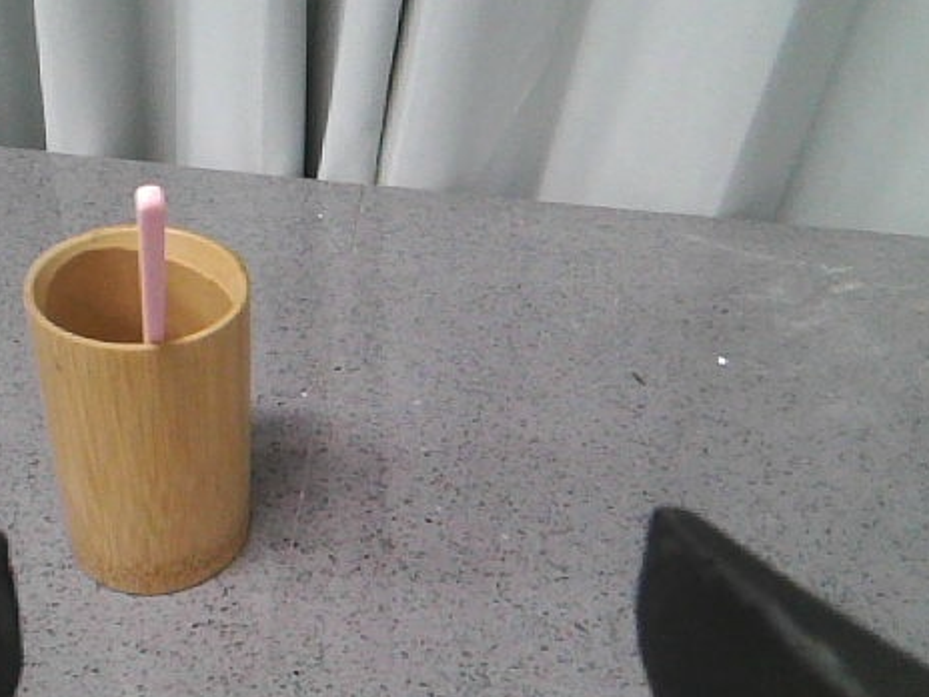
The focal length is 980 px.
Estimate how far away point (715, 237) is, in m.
0.662
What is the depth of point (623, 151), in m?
0.693
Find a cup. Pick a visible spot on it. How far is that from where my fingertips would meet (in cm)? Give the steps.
Where the fingertips would meet: pixel (347, 593), depth: about 11.7 cm
Cup: pixel (149, 417), depth: about 34.4 cm
Ahead = object depth - fingertip depth = 34.4 - 11.7 = 22.7 cm
Right of the fingertips: about -6.3 cm
Down from the fingertips: about 0.1 cm
Distance = sqrt(ahead^2 + right^2 + down^2) = sqrt(22.7^2 + (-6.3)^2 + 0.1^2) = 23.6 cm
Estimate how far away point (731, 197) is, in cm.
68.3
